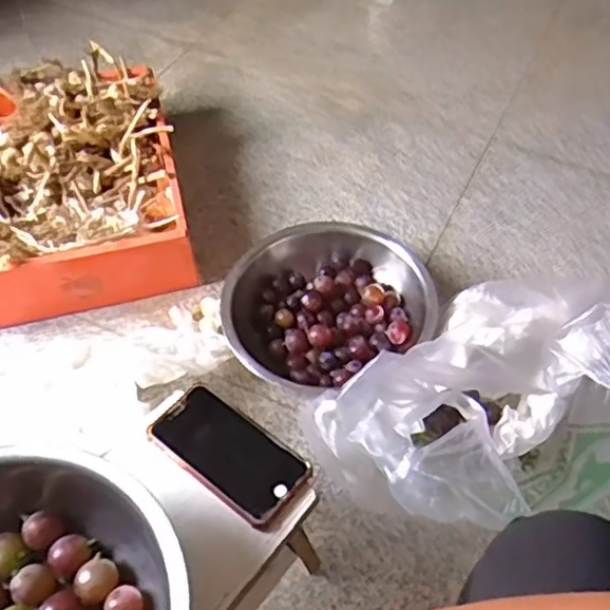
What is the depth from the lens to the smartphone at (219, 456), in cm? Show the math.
Opposite edges: (172, 404), (289, 500)
Physical size parallel to the image plane ≈ 13.0 cm
Size in pixels = √((289 - 172)² + (500 - 404)²) = 151 px
Focal length ≈ 670 px
Distance = focal length · physical size / size in pixels = 670 · 13.0 / 151 = 57.7 cm
